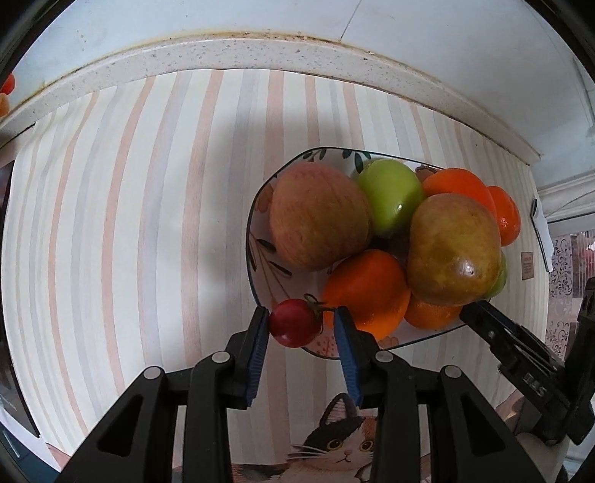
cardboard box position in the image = not in the image
small red cherry tomato visible = 1
closer: pixel (149,276) or pixel (248,149) = pixel (149,276)
straight-line distance the striped mat at (127,222) to pixel (389,150) (cm) = 25
camera depth of pixel (390,288) (cm) = 12
